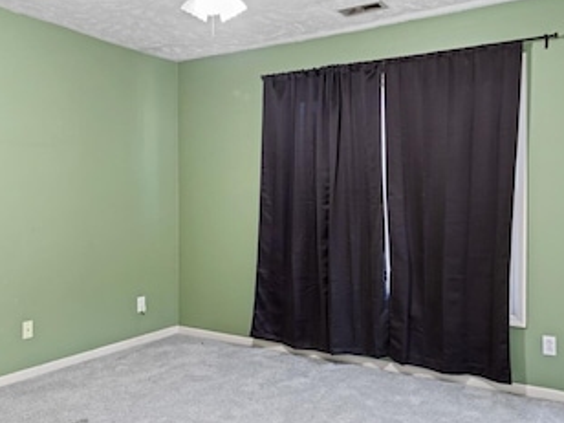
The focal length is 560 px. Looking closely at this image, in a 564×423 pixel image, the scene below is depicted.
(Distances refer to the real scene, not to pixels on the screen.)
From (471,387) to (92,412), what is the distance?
230 centimetres

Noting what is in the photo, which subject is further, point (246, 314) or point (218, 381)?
point (246, 314)

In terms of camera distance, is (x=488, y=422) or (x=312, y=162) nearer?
(x=488, y=422)

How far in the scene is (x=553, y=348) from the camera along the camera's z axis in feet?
11.3

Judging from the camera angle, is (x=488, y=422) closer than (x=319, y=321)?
Yes

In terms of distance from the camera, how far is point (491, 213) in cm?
355

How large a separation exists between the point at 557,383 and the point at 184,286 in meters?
2.95

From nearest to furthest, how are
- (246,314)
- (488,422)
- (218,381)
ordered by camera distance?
(488,422), (218,381), (246,314)

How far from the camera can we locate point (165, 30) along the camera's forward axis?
3986mm

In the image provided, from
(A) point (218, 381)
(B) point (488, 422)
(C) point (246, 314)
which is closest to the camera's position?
(B) point (488, 422)

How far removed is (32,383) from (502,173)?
325 cm

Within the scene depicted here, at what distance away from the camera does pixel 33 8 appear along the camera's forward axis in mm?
3514

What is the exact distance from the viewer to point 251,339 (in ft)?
14.9

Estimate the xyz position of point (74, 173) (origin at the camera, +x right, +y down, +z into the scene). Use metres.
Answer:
(-1.51, -0.28, 4.03)

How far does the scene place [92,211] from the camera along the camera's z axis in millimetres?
4173

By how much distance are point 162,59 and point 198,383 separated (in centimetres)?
271

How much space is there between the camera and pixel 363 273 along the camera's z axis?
158 inches

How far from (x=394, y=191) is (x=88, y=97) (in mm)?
2324

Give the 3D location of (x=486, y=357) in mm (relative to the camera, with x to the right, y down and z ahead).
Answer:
(1267, 912, 3577)

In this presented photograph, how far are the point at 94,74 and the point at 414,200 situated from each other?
8.23 ft

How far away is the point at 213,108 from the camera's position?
187 inches

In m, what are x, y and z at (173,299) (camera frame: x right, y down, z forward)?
(-0.96, 0.77, 4.92)

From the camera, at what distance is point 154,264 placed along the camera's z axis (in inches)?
186
